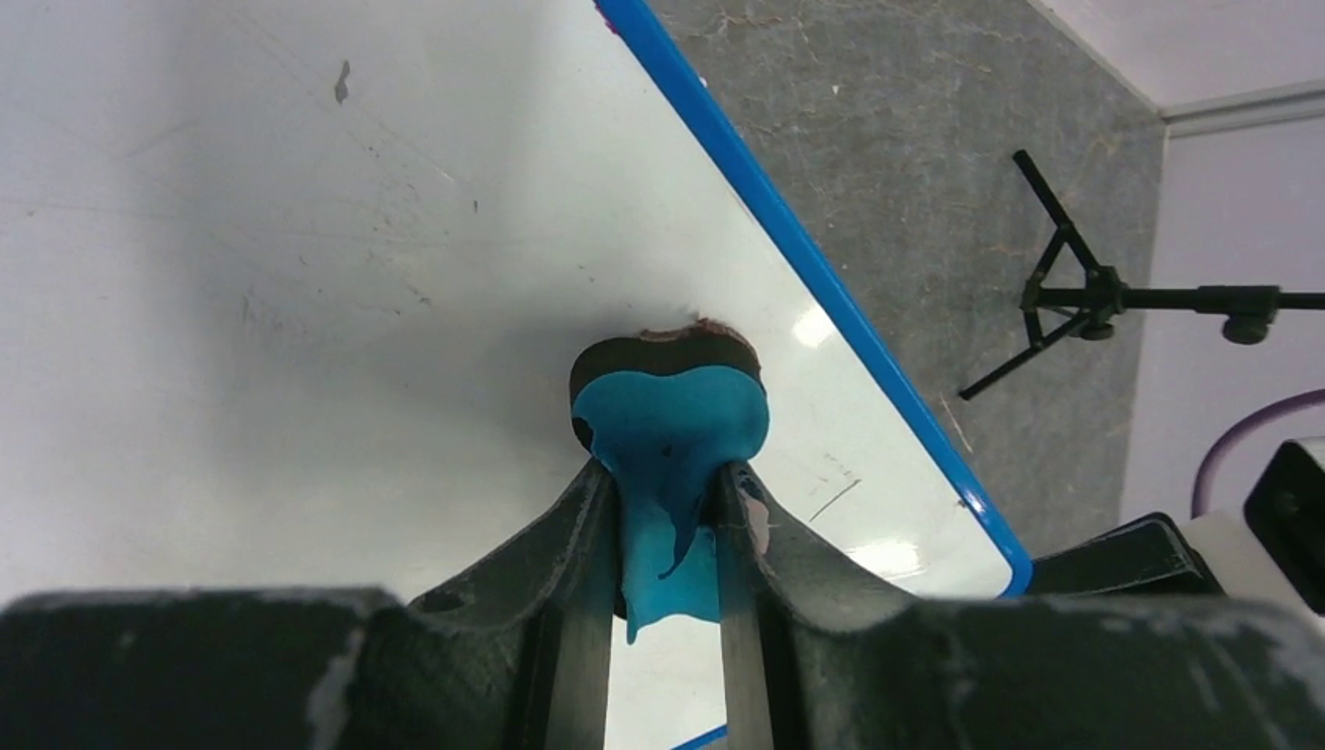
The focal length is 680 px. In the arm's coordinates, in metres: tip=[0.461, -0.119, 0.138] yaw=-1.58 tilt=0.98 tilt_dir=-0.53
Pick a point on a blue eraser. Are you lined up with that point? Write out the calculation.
Blue eraser: pixel (669, 410)
Where the gripper would land if lowered straight down: (458, 407)
Gap right in the picture ≈ -0.013 m (measured in the arm's xy plane; from this camera angle, the point appears right of the landing spot)
Gap up in the picture ≈ 0.015 m
Picture right, in the arm's axes = (cos(yaw), sin(yaw)) = (cos(-1.58), sin(-1.58)) = (-0.009, -1.000)
Picture up, in the arm's axes = (-sin(yaw), cos(yaw)) = (1.000, -0.009)
Move = gap right · picture right + gap up · picture up = -0.013 · (-0.009, -1.000) + 0.015 · (1.000, -0.009) = (0.015, 0.013) m
Goal = tip + move = (0.461, -0.119) + (0.015, 0.013) = (0.476, -0.106) m
Length of the move = √(0.015² + 0.013²) = 0.01985 m
Lined up (within 0.02 m)? 0.01985 < 0.02, so yes
